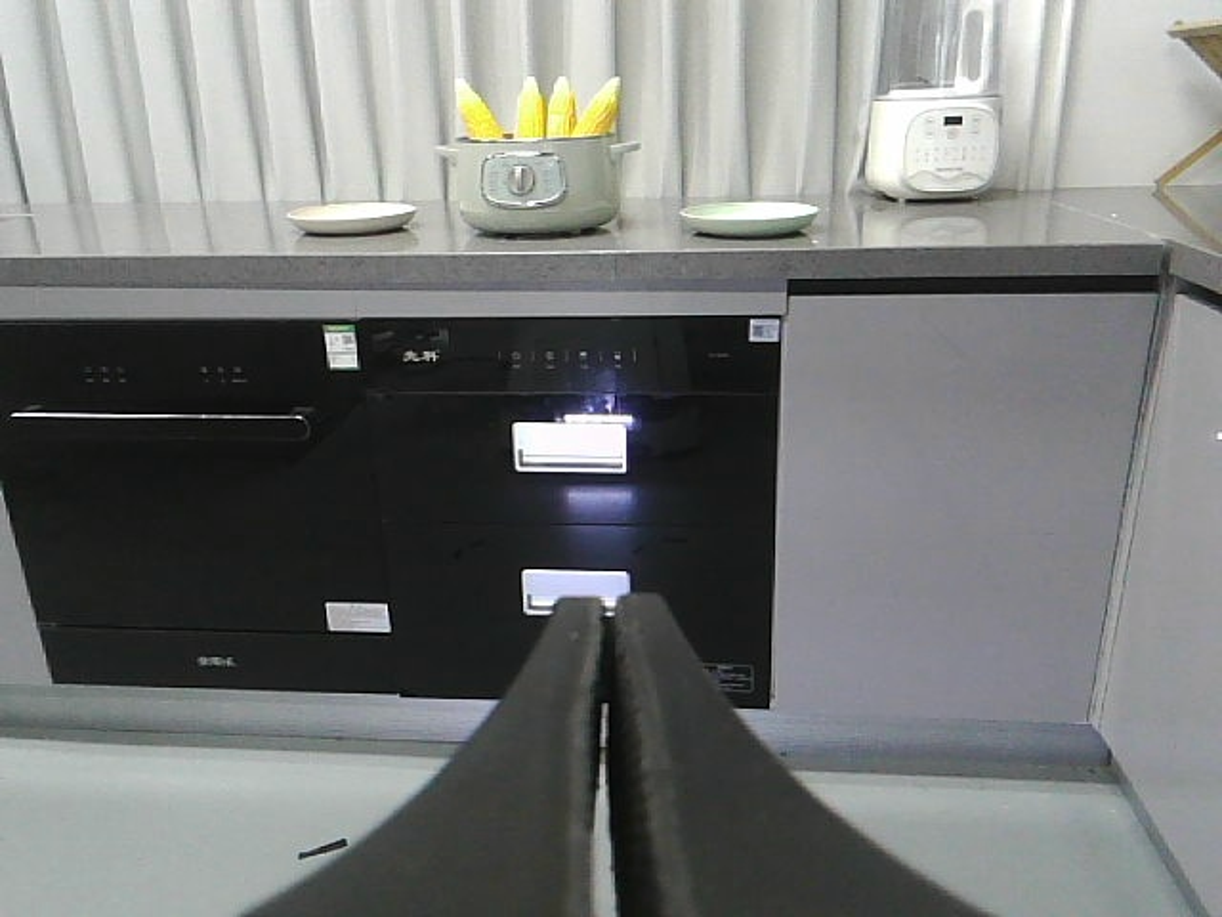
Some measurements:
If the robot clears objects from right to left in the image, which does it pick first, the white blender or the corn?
the white blender
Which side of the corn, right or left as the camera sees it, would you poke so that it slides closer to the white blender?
left
